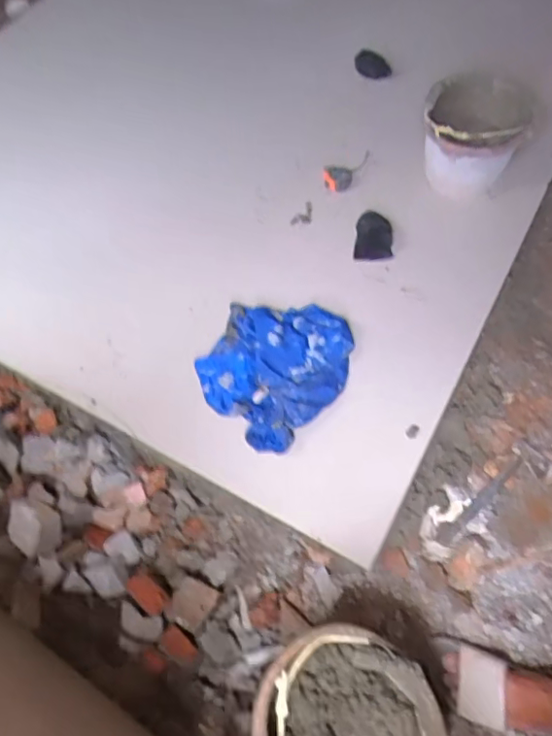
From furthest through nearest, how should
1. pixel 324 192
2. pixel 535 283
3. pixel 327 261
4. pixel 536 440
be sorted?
pixel 327 261
pixel 324 192
pixel 535 283
pixel 536 440

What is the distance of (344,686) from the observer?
0.82 meters

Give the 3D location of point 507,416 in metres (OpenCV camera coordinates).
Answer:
(0.490, 0.102, 1.163)

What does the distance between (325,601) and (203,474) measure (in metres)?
0.34

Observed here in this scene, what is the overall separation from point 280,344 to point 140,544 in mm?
496

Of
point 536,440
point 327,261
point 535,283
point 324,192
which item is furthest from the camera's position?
point 327,261

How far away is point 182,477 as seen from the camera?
115.0cm

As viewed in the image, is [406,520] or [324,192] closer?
[406,520]

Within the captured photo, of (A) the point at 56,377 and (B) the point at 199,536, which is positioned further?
(A) the point at 56,377

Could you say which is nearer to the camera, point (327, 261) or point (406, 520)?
point (406, 520)

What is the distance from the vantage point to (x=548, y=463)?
1.10m

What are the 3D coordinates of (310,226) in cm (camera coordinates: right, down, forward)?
(9.1, -37.3, 145.1)

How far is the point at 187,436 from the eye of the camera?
44.39 inches

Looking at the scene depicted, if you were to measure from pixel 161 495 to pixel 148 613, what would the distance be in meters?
0.22

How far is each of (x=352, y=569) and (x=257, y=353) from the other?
1.553 feet

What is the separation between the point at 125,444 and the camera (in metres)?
1.19

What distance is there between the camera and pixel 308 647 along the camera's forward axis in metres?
0.72

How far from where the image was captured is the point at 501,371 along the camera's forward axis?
1200mm

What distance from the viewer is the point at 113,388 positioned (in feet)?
3.94

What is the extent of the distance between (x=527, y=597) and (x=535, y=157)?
1008mm

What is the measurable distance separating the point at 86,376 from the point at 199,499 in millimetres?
372

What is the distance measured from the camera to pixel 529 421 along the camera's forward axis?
1153mm

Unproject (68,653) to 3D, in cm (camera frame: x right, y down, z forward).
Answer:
(-37.8, 52.1, 100.1)
